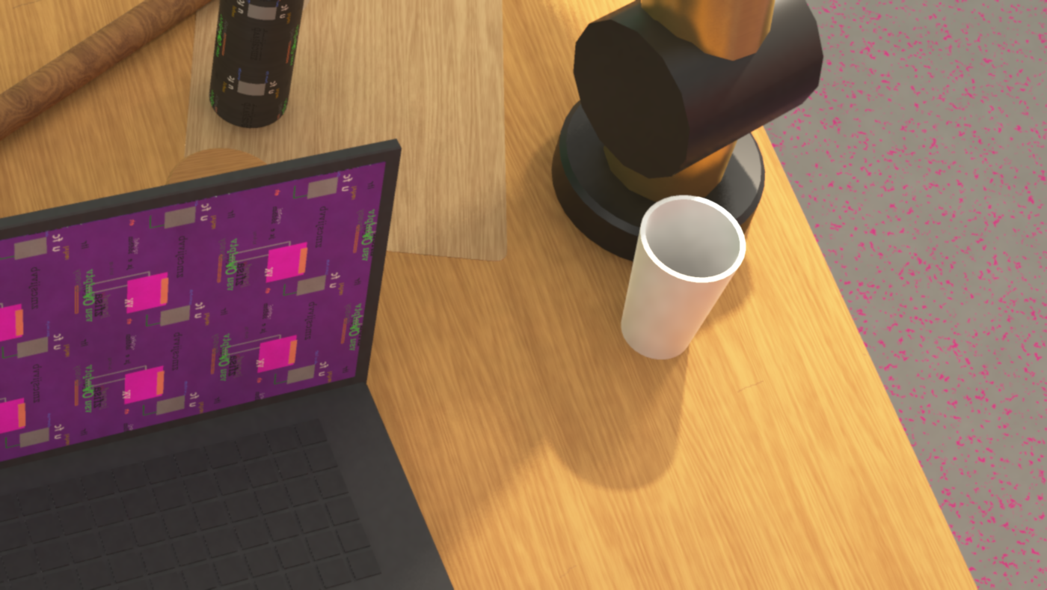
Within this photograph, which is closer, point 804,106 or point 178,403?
point 178,403

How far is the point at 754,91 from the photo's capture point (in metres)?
1.447

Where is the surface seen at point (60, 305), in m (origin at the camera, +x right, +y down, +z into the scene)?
(-0.253, 0.006, 1.265)

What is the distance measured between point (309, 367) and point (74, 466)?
0.152m

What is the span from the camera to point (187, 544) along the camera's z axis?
1346 mm

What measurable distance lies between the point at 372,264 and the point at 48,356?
7.60 inches

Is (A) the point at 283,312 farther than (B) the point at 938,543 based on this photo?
No

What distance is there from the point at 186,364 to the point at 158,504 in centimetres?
8.5

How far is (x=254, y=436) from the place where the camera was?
1.397 meters

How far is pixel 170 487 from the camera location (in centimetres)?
136.6

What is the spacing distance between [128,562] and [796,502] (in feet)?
1.377

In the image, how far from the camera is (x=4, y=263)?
1.221m

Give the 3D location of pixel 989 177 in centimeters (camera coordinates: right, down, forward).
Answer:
(53.1, -13.4, 264.1)

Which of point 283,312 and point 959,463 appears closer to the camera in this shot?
point 283,312

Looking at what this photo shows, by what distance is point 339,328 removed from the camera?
54.47 inches

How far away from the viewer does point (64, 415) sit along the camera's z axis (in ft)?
4.392

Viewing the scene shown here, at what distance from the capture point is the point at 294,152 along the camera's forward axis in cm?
154.6
